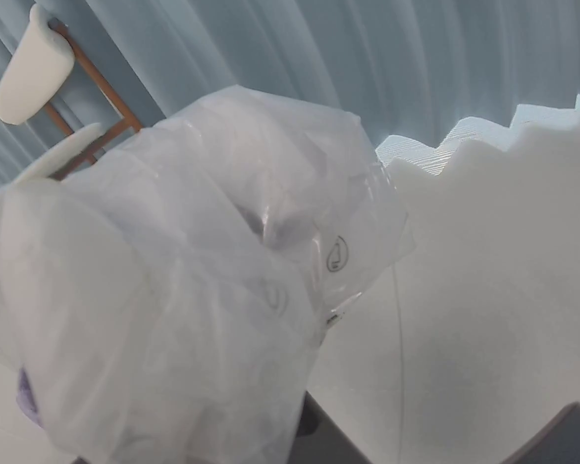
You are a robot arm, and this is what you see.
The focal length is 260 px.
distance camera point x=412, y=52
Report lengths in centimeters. 43
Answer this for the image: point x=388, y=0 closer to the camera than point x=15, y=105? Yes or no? yes
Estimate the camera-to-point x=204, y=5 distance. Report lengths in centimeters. 38
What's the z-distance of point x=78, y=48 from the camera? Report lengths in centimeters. 40
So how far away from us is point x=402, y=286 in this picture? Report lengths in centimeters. 42
